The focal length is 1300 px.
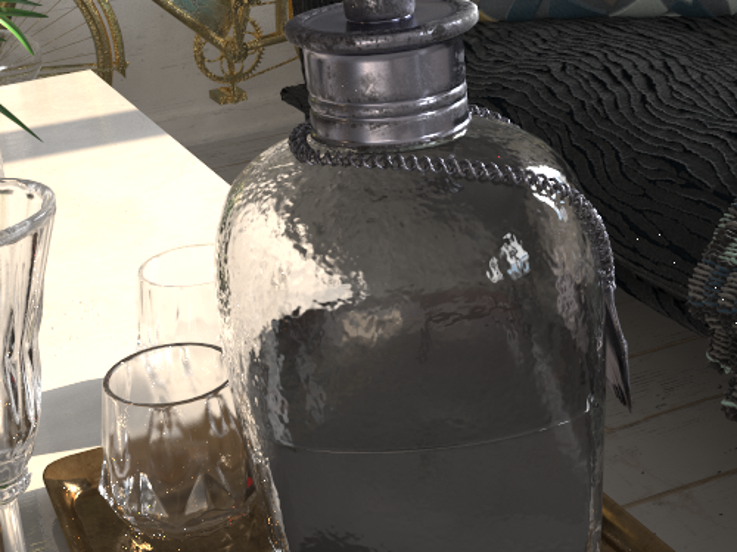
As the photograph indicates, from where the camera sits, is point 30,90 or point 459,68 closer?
point 459,68

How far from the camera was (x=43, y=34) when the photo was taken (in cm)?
292

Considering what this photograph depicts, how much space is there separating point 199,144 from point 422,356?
9.00 feet

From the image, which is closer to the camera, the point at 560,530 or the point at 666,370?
the point at 560,530

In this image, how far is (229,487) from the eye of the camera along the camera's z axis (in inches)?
25.6

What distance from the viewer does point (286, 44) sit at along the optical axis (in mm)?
3175

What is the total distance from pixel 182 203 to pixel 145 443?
545 millimetres

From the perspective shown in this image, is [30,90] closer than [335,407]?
No

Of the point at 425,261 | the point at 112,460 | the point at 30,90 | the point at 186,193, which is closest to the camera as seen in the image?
the point at 425,261

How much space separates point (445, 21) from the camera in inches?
17.8

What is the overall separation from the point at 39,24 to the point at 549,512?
8.66ft

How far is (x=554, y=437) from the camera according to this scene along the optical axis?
47cm

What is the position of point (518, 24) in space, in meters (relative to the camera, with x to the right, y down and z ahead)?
(0.25, -0.41, 2.15)

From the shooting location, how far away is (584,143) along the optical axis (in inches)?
68.4

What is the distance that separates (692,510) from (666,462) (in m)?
0.10

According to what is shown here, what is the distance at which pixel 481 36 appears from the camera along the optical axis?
2147 mm

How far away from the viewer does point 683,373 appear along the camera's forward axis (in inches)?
74.2

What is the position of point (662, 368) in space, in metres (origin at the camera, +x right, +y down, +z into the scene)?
(0.41, 0.13, 1.90)

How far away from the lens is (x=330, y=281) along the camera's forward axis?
0.44 meters

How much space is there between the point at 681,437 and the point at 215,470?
46.5 inches

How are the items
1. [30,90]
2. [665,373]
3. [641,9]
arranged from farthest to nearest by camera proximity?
[641,9]
[665,373]
[30,90]

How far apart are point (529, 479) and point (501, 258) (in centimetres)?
8

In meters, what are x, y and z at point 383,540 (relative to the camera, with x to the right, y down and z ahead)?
(0.00, 0.09, 0.48)
